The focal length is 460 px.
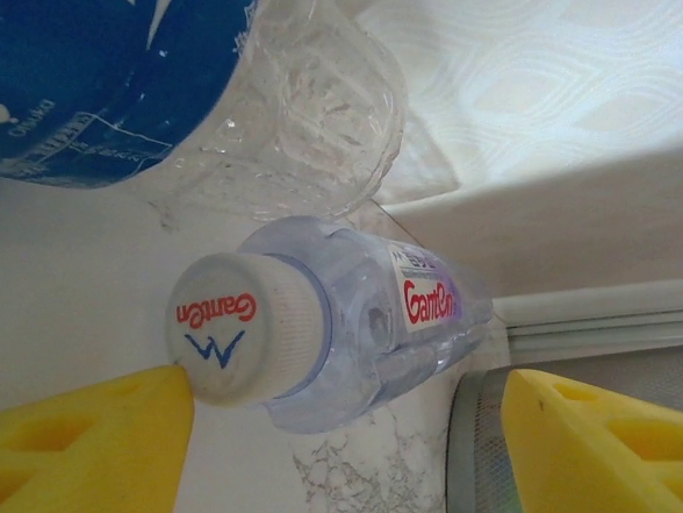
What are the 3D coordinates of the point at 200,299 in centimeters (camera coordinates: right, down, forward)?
(-2.7, 0.8, 8.7)

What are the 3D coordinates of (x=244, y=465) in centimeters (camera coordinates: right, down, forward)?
(-2.8, 6.1, 13.3)

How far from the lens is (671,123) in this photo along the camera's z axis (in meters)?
0.19

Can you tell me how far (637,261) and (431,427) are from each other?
8.85 inches

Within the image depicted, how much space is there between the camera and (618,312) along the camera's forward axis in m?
0.56

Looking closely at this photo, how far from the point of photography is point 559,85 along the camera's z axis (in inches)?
6.61

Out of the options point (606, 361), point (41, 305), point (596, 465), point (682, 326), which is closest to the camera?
point (596, 465)

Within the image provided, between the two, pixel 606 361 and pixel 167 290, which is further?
pixel 606 361

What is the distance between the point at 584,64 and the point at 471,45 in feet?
0.14

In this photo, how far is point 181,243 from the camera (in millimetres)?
125

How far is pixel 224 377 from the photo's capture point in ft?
0.27

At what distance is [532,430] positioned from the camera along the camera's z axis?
8.3cm

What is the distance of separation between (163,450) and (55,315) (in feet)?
0.12

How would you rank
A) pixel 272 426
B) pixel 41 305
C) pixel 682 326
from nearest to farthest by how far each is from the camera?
1. pixel 41 305
2. pixel 272 426
3. pixel 682 326

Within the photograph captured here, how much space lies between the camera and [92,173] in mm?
69

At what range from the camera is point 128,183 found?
11.3cm

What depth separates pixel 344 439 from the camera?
18.6cm

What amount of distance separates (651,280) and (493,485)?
27.1 centimetres

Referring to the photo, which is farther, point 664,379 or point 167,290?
point 664,379

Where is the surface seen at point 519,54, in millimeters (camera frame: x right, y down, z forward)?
(61, -69, 153)

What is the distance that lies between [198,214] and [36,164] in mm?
69

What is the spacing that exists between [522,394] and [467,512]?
0.23 m

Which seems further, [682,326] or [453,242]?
[682,326]
